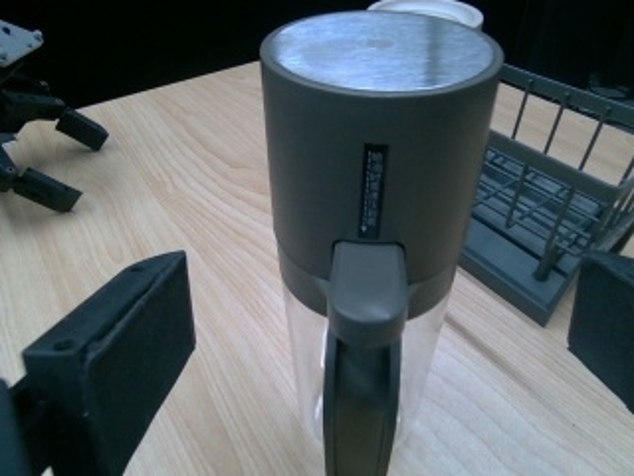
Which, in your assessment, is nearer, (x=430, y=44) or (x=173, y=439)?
(x=430, y=44)

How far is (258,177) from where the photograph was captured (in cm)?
38.3

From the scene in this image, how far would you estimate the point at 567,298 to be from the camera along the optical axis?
0.27m

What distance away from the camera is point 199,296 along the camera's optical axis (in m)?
0.28

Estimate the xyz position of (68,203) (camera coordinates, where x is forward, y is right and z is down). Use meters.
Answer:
(0.345, -0.194, -0.027)

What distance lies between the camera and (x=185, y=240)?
0.33 meters

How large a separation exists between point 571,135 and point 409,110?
1.387 ft

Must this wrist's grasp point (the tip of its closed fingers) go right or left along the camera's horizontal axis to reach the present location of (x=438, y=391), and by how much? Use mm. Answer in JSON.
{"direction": "right", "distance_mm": 52}

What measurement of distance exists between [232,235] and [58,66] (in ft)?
3.69

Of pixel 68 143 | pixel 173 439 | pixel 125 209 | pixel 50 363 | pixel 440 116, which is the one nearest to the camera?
pixel 50 363

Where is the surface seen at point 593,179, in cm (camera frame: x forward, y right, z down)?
(19.5, 13.0, -2.8)

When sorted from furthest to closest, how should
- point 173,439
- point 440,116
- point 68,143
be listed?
1. point 68,143
2. point 173,439
3. point 440,116

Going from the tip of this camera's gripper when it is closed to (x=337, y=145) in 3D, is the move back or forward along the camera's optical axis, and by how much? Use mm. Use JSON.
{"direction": "back", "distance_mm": 21}

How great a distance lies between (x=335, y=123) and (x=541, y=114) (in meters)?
0.46

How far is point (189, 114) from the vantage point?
47.7 cm

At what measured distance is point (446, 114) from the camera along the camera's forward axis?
86mm

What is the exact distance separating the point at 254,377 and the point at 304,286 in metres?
0.14

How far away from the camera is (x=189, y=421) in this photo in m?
0.22

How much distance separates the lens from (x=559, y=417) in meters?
0.22

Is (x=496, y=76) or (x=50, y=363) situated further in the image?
(x=496, y=76)

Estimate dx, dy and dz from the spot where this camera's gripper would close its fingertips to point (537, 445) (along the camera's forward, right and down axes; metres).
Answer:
(0.095, 0.095, 0.096)

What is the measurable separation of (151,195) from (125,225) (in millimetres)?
39

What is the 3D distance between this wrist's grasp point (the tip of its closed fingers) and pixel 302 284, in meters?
0.02

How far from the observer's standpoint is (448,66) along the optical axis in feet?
0.30

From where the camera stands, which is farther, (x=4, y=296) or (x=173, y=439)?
(x=4, y=296)

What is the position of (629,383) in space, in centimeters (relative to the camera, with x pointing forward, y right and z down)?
(7.6, 5.7, 2.7)

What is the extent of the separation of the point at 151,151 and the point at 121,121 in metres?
0.08
